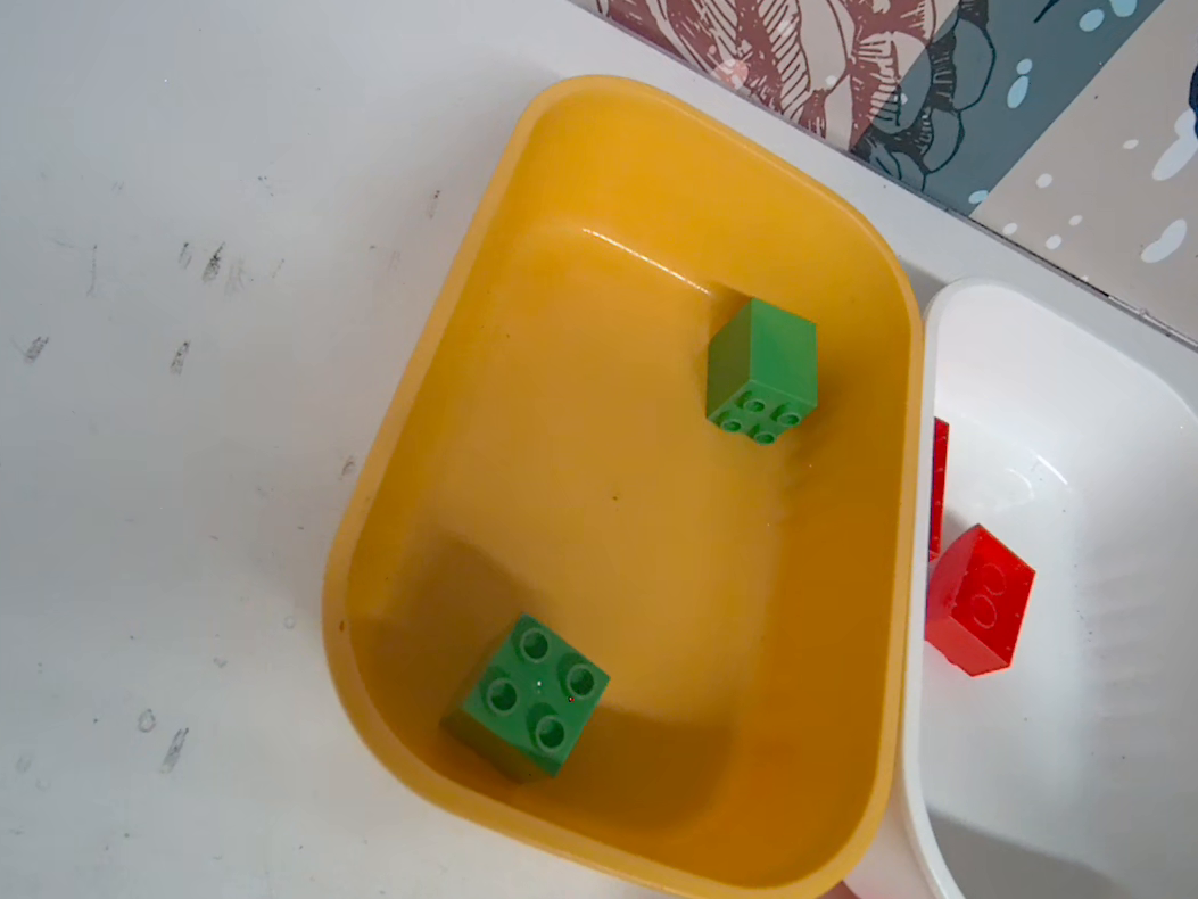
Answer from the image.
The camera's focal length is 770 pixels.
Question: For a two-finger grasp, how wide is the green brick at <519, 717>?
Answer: 3.2 cm

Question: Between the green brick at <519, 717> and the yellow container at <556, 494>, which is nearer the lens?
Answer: the green brick

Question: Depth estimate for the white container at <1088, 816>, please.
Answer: 31.6 cm

